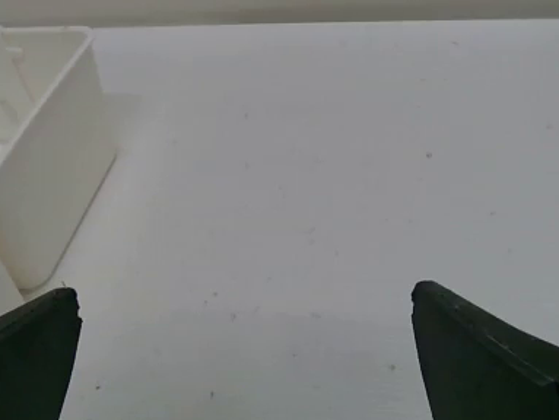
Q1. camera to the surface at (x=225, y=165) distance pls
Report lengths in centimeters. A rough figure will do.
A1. 38 cm from the camera.

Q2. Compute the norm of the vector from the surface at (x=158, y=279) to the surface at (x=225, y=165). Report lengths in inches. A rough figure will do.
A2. Looks like 4 in.

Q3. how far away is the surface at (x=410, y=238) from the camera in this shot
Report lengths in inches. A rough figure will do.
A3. 13 in.

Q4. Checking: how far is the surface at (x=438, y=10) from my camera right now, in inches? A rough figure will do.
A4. 19 in from the camera.

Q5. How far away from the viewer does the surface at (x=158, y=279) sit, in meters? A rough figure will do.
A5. That's 0.32 m.

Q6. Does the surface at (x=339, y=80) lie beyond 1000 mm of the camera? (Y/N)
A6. N

